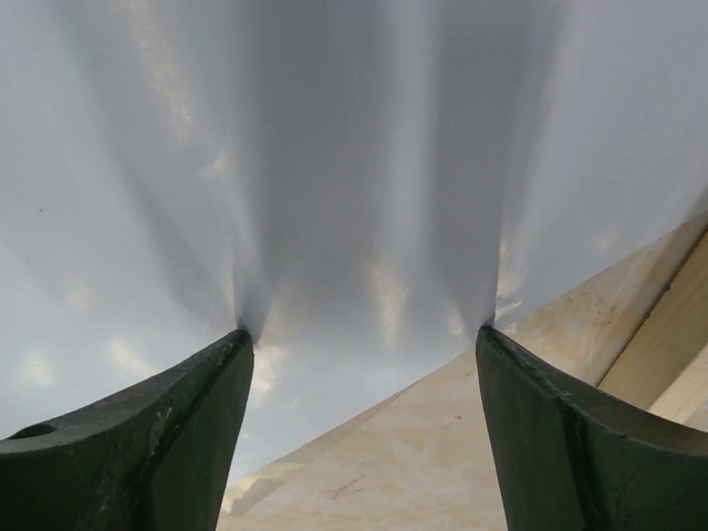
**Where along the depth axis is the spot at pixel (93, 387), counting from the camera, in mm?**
It's 164mm away.

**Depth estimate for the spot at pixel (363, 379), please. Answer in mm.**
That's 159mm.

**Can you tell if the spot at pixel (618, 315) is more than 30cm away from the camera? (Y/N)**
N

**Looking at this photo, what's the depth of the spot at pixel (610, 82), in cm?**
Estimated at 8.8cm.

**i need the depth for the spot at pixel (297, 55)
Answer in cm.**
Depth: 8.6cm.

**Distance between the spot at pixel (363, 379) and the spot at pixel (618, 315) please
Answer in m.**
Close to 0.081m.

